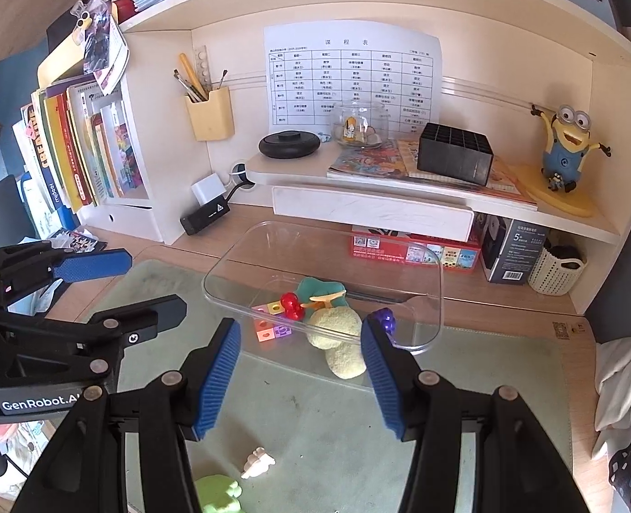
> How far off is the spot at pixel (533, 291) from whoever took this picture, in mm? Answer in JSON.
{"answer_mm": 363}
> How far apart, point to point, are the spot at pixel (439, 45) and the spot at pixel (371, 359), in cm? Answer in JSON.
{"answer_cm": 43.9}
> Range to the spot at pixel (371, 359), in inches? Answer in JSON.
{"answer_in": 4.0}
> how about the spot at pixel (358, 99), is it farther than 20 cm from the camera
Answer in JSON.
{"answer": true}
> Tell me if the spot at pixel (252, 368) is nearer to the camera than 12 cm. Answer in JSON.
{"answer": false}
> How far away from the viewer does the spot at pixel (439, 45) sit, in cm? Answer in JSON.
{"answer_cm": 30.1}
